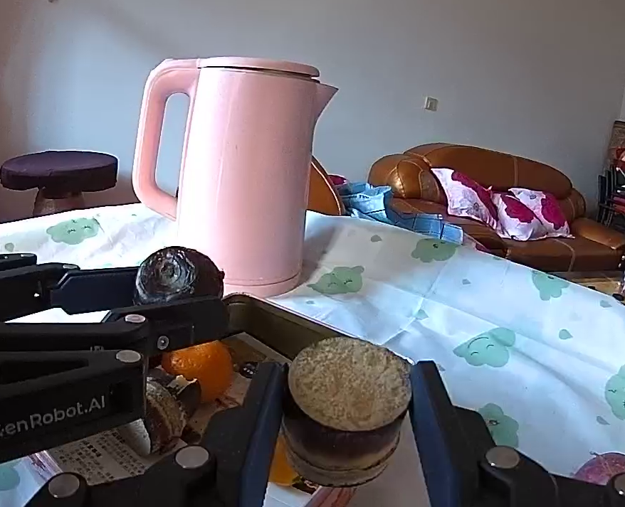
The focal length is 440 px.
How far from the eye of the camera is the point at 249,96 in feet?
1.231

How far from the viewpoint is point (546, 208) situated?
275.7 centimetres

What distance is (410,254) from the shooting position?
0.477m

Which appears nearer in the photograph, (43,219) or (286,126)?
(286,126)

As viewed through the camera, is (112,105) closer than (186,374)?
No

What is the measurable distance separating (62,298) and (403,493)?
19.9 cm

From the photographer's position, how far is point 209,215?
414 millimetres

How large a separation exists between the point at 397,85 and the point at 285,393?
114.87 inches

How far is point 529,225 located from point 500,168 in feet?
1.971

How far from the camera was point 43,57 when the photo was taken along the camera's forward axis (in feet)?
6.238

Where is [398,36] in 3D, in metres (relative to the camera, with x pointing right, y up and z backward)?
(0.549, 1.446, -2.612)

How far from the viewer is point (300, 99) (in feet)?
1.282

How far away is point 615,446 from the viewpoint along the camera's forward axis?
0.246 metres

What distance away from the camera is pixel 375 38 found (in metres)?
2.566

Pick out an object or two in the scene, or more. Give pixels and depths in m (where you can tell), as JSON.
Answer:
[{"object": "tray", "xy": [280, 316], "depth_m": 0.318}, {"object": "purple fruit", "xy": [611, 468]}]

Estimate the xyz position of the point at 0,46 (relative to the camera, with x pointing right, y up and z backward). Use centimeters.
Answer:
(-175.6, 114.5, -176.4)

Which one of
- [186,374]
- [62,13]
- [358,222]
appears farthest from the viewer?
[62,13]

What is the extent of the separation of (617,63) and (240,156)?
4.808 metres
